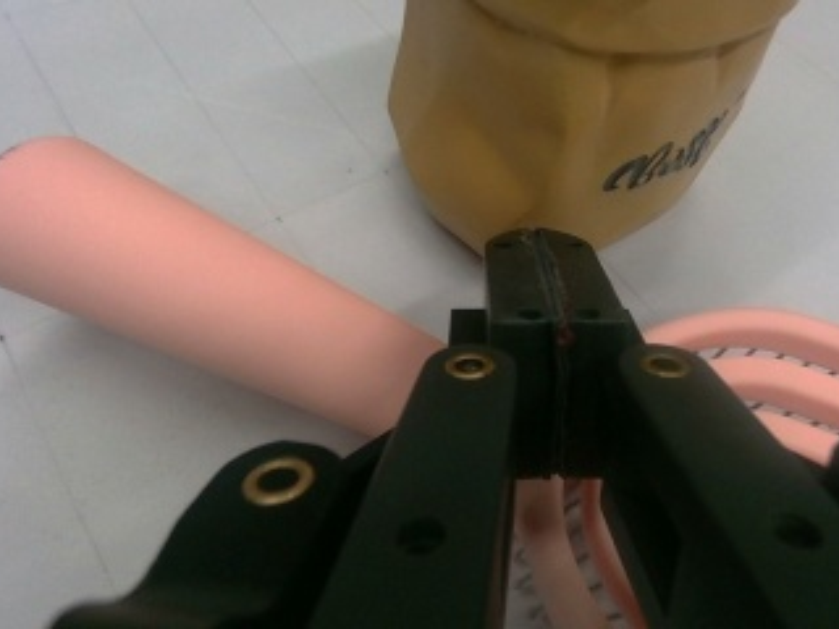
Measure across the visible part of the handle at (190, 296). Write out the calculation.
Physical span ≈ 2.5 cm
Edge pixels: (168, 352), (221, 221)
Span in the image = sqrt((221 - 168)^2 + (352 - 221)^2) = 141 px
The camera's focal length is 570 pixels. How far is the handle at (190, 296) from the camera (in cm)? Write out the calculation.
Distance from the camera = focal length * physical span / span in the image = 570 * 2.5 / 141 = 10.1 cm
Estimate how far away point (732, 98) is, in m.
0.12
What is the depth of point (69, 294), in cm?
9.6
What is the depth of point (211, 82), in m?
0.16
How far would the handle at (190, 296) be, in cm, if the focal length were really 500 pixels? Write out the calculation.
Distance from the camera = focal length * physical span / span in the image = 500 * 2.5 / 141 = 8.9 cm
